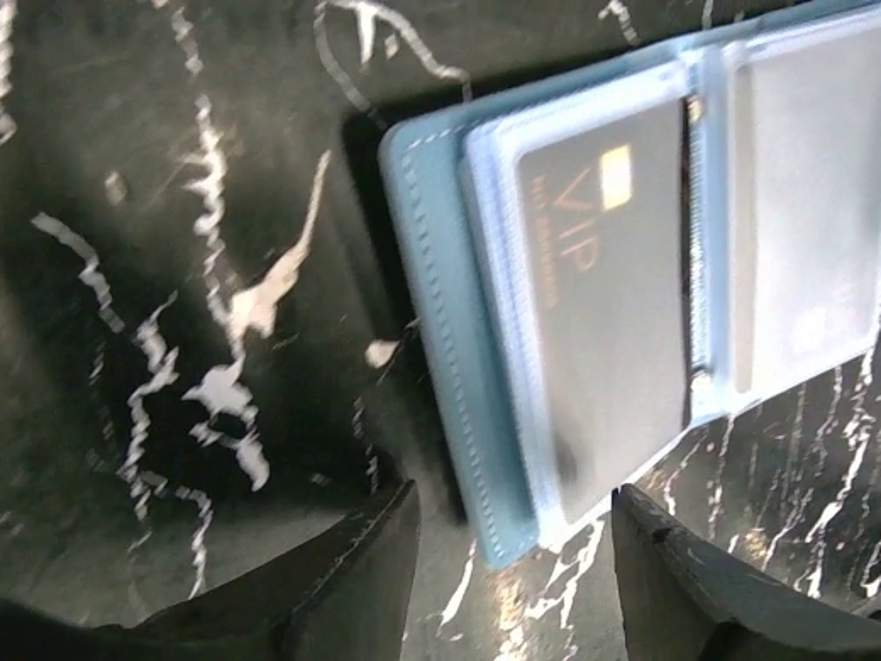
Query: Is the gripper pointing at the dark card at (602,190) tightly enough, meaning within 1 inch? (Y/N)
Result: N
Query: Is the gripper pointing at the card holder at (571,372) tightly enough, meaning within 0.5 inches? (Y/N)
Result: N
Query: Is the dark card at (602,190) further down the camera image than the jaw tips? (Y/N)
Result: N.
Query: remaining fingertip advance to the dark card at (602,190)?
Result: That'd be 1.4 inches.
